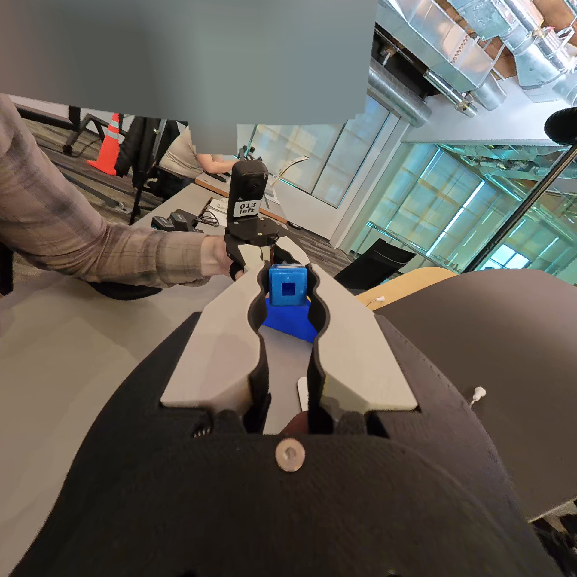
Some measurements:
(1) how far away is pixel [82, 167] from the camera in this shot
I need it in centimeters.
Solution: 287.4 cm
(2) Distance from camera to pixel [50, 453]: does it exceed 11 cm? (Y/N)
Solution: Y
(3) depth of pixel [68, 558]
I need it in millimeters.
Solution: 38 mm
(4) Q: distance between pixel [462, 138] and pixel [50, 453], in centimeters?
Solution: 474.2 cm
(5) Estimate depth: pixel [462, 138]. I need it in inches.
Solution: 134.4 in
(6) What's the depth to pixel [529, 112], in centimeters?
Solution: 266.9 cm
